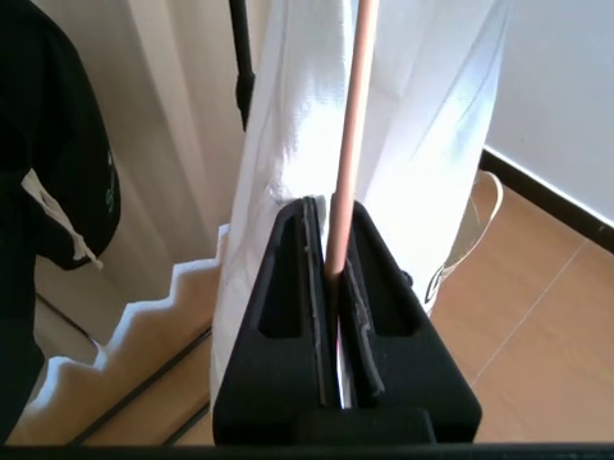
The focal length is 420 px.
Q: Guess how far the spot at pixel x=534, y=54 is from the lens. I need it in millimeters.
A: The spot at pixel x=534, y=54 sits about 1221 mm away.
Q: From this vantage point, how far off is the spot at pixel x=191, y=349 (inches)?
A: Approximately 47.7 in.
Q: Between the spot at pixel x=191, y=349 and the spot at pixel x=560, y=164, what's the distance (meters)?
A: I'd say 1.296 m.
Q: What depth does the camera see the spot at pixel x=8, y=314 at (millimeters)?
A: Roughly 402 mm from the viewpoint.
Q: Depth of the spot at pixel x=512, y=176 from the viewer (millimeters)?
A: It's about 1515 mm away.
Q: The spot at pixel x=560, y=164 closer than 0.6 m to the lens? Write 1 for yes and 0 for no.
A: 0
